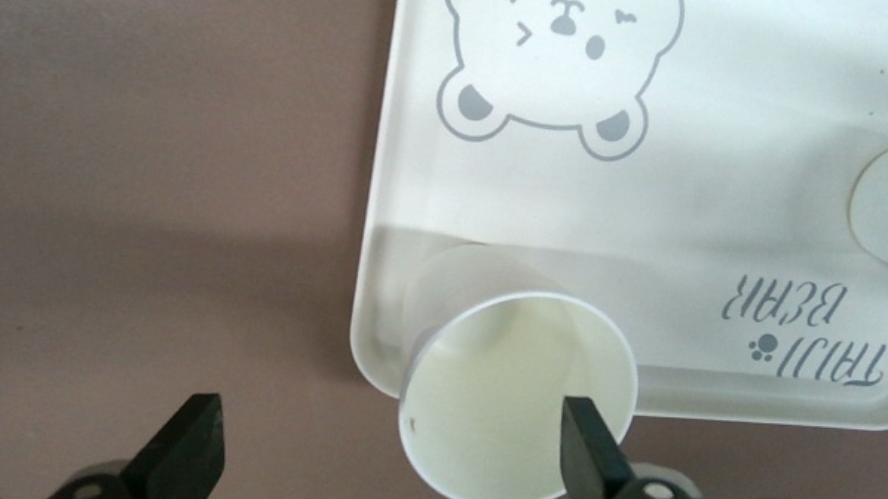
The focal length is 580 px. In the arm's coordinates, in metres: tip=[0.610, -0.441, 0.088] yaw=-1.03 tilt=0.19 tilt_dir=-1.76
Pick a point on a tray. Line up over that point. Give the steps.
Tray: pixel (780, 131)
Spot straight below the gripper: (374, 311)
Error right in the picture ≈ 0.188 m
Error up in the picture ≈ 0.072 m
Picture right, in the arm's axes = (cos(yaw), sin(yaw)) = (cos(-1.03), sin(-1.03)) = (0.515, -0.857)
Picture up, in the arm's axes = (-sin(yaw), cos(yaw)) = (0.857, 0.515)
Move = error right × picture right + error up × picture up = 0.188 × (0.515, -0.857) + 0.072 × (0.857, 0.515) = (0.159, -0.124) m
Goal = tip + move = (0.610, -0.441) + (0.159, -0.124) = (0.769, -0.565) m
Length of the move = √(0.159² + (-0.124)²) = 0.202 m
Lined up before the move (within 0.02 m)? 0.202 ≥ 0.02, so no
